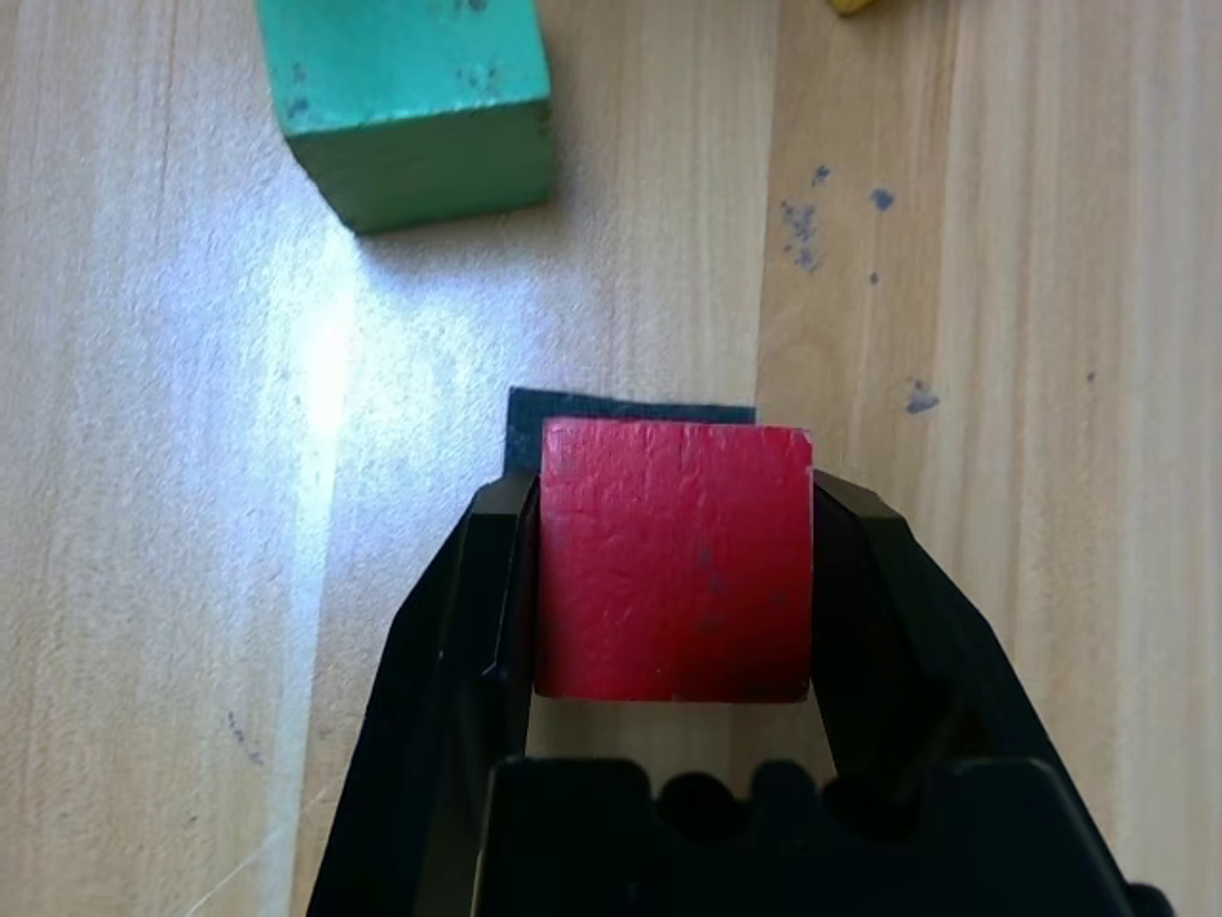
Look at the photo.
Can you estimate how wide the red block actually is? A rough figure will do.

Around 0.04 m

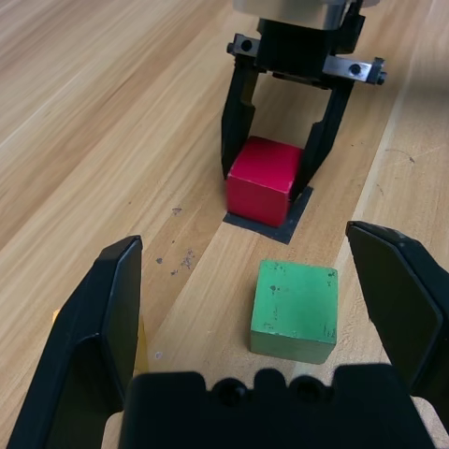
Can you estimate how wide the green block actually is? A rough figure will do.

Around 0.04 m

